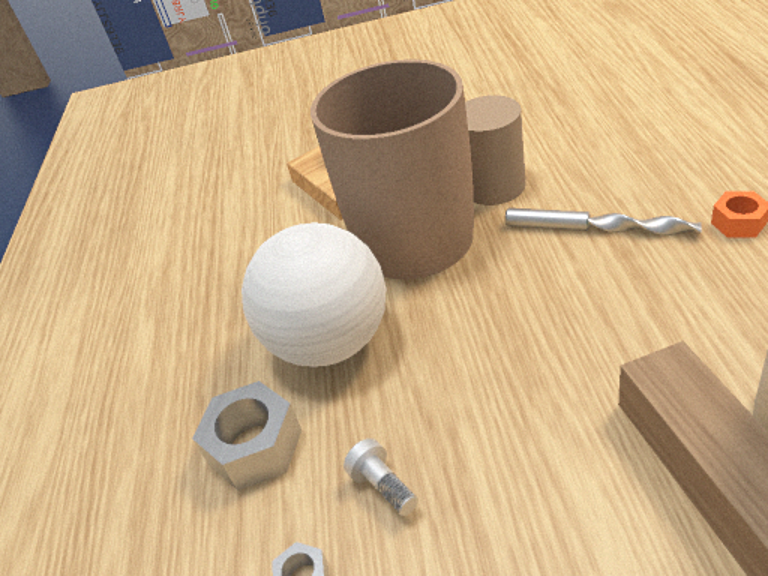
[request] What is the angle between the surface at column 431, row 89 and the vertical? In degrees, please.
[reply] 0
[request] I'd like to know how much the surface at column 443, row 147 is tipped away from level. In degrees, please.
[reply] 90
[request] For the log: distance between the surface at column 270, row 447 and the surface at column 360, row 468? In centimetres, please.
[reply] 3.2
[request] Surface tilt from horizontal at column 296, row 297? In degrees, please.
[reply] 49
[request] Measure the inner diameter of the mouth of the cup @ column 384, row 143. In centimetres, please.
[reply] 5.9
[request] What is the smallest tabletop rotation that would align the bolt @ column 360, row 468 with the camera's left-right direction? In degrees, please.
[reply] 52
